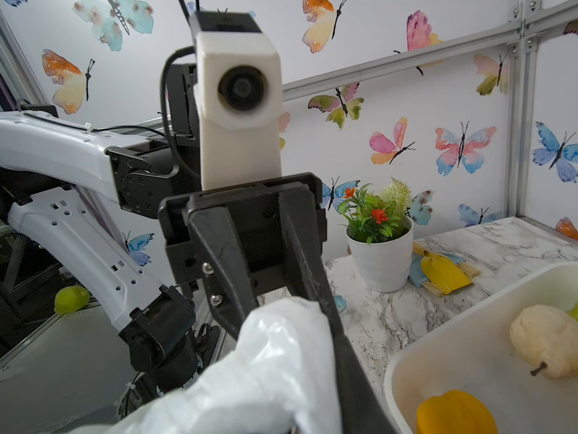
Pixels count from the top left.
- What's the depth to the white tray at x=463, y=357?
- 31.3 centimeters
- Does the white tray lie left or right of the jaws?
- right
